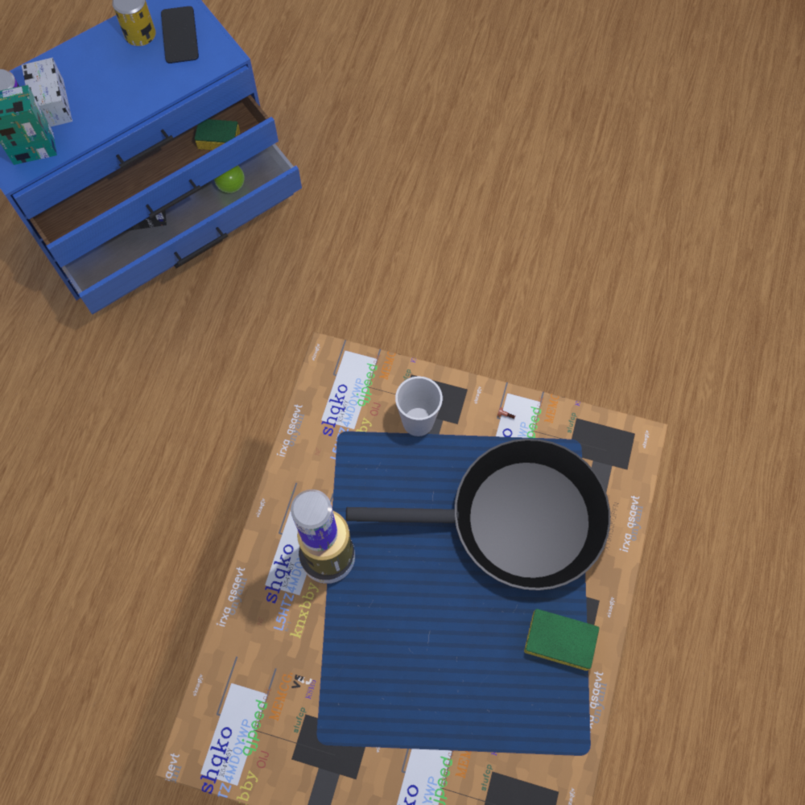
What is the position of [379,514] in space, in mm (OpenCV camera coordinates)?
(-35, 170, 1466)

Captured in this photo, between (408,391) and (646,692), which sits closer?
(408,391)

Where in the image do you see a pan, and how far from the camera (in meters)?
(522, 513), 1.530 meters

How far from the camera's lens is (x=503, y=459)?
60.94 inches

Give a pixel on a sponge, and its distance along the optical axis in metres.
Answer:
[562,639], 1.434 metres

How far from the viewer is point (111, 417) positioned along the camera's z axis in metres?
2.454

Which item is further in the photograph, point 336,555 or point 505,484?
point 505,484

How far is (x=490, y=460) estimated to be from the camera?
1.537 m

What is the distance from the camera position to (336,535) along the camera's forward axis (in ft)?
4.465

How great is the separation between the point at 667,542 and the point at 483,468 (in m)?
0.972

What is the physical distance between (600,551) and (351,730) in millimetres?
455

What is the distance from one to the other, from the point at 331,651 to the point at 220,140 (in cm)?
139.3

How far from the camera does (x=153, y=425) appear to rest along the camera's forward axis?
8.022 ft

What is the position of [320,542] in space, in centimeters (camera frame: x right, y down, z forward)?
(-11.1, 19.0, 131.5)

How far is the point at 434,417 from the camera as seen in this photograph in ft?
4.944

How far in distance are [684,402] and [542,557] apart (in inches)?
43.70

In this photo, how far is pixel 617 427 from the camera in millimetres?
1588

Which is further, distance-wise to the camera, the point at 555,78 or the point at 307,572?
the point at 555,78

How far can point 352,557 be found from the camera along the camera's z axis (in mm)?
1477
